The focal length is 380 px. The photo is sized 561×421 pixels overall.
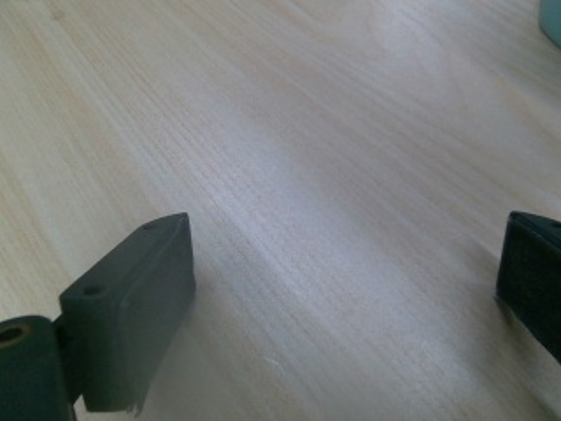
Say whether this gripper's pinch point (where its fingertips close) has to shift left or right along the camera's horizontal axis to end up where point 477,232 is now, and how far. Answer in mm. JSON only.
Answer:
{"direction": "right", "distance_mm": 39}

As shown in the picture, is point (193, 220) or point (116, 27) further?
point (116, 27)

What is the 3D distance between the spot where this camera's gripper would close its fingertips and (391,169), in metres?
0.027

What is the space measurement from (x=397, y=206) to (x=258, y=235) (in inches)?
1.66

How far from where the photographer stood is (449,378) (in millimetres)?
89

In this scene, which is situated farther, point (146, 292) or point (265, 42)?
point (265, 42)

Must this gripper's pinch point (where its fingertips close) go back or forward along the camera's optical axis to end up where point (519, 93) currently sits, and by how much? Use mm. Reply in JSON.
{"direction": "forward", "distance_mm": 18}

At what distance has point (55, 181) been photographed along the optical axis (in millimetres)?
128

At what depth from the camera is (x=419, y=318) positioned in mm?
96

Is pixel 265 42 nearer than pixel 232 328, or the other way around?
pixel 232 328

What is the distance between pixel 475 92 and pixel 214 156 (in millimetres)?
95

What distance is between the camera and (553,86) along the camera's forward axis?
0.130 m

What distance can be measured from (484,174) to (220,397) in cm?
9.9

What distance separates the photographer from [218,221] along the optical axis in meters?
0.116

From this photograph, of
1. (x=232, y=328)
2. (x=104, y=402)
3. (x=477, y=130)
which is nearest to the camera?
(x=104, y=402)

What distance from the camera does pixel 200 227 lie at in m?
0.116

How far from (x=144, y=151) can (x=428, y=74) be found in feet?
0.344

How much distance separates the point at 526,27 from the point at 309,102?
97 millimetres

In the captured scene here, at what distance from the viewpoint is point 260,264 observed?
0.355 feet

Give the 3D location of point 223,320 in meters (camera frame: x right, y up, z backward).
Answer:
(-0.015, -0.029, -0.102)

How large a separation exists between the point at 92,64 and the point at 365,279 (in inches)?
5.23

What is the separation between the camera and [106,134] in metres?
0.136

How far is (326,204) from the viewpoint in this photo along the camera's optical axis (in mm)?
115

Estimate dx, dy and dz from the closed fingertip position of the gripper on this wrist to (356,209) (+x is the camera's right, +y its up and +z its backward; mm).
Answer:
(5, 7, -2)

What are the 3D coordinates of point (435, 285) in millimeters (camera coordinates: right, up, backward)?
(42, -20, -100)

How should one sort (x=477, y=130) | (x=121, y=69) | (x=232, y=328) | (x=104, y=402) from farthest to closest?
(x=121, y=69) > (x=477, y=130) > (x=232, y=328) > (x=104, y=402)

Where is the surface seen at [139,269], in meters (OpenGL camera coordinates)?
(-0.025, -0.011, -0.070)
